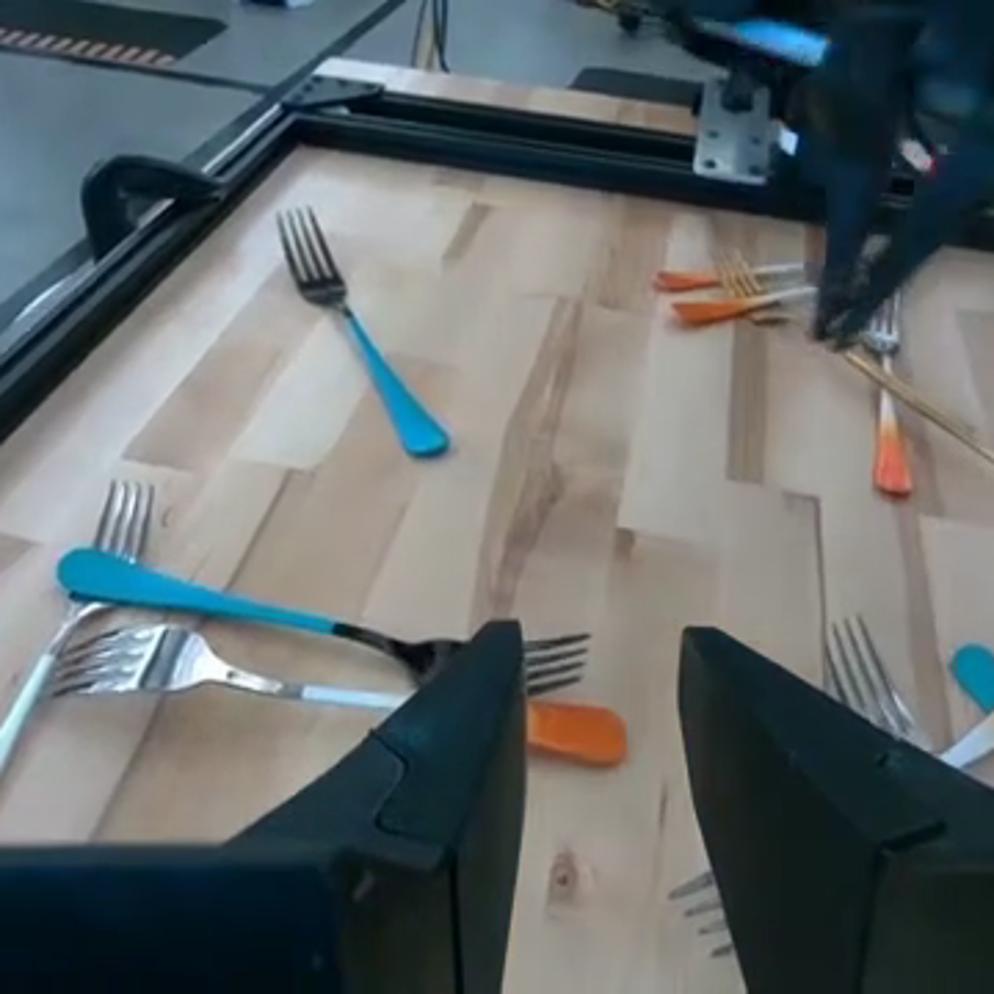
Looking at this photo, which side of the teal-handled fork at column 310, row 260 holds the orange handle at column 575, row 730, right or left? Right
To get the orange handle at column 575, row 730 sliding away from the teal-handled fork at column 310, row 260, which side of it do I hit, left or right, camera view? Left
Suppose a depth sensor's output is colored so far things are bright and near things are dark. Which of the orange handle at column 575, row 730 or the teal-handled fork at column 310, row 260 shows up brighter? The teal-handled fork
Would `dist(the orange handle at column 575, row 730) < dist(the teal-handled fork at column 310, row 260)` evaluate to true, with dist measured from the camera? Yes
